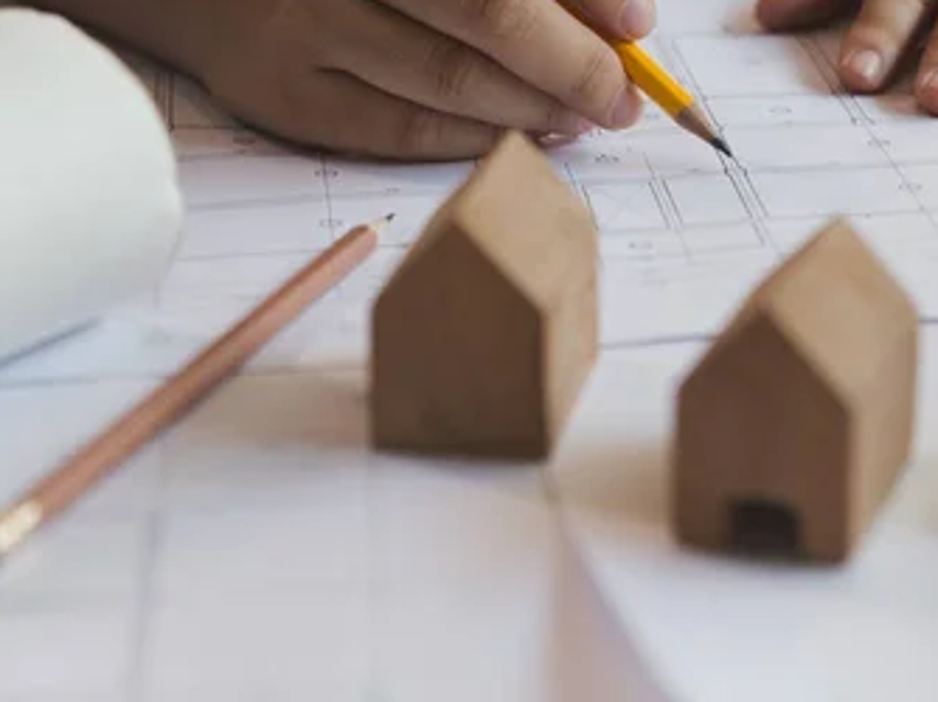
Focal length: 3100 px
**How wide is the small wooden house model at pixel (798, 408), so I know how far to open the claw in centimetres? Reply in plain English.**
The small wooden house model at pixel (798, 408) is roughly 4.6 centimeters across.

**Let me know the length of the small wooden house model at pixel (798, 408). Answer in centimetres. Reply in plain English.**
The actual length of the small wooden house model at pixel (798, 408) is close to 6.5 centimeters.

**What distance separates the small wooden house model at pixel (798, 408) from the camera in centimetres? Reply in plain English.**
In camera coordinates, the small wooden house model at pixel (798, 408) has a depth of 60.5 centimeters.

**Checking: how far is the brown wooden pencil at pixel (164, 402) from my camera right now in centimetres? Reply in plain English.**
Looking through the camera, the brown wooden pencil at pixel (164, 402) is about 66.0 centimeters away.

